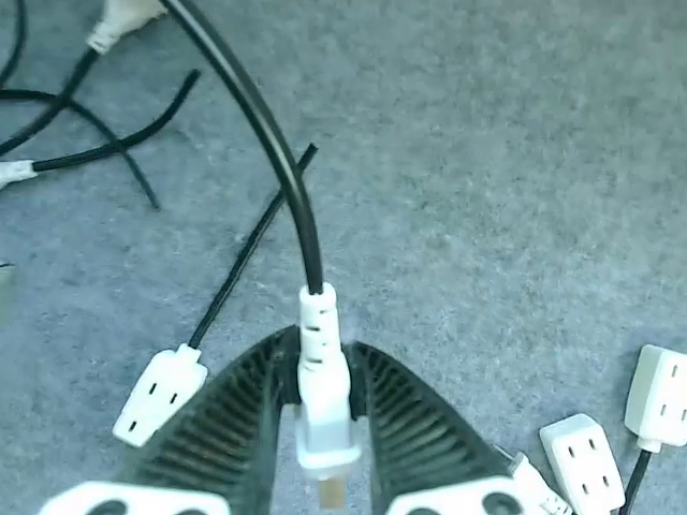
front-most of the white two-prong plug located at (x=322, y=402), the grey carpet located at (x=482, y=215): white two-prong plug
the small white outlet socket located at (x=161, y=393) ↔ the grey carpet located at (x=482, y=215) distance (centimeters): 20.3
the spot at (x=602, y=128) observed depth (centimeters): 28.7
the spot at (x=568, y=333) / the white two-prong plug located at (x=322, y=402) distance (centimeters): 21.7
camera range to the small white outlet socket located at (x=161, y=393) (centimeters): 25.6
